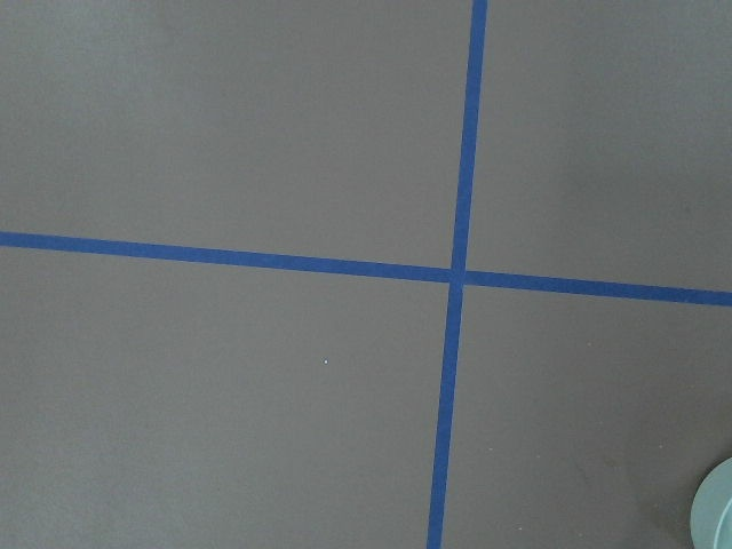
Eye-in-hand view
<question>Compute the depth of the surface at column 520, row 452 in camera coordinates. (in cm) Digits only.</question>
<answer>37.8</answer>
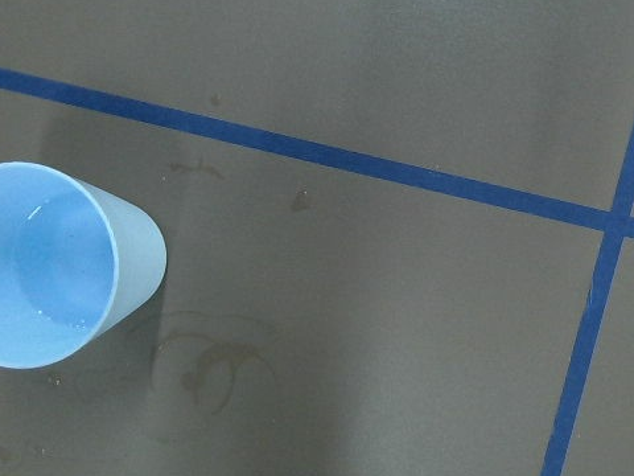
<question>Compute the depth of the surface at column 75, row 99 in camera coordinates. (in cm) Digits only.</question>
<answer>31.4</answer>
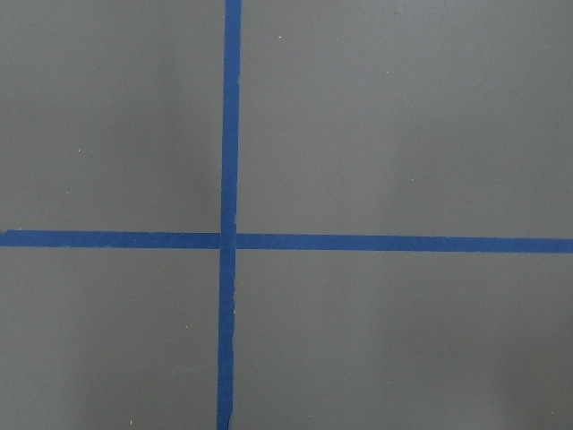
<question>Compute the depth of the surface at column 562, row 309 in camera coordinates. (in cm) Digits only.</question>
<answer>29.1</answer>
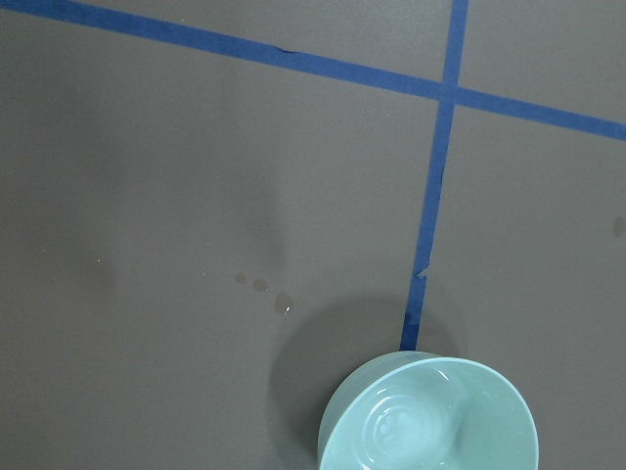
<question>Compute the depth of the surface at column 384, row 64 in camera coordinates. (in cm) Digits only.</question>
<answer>25.0</answer>
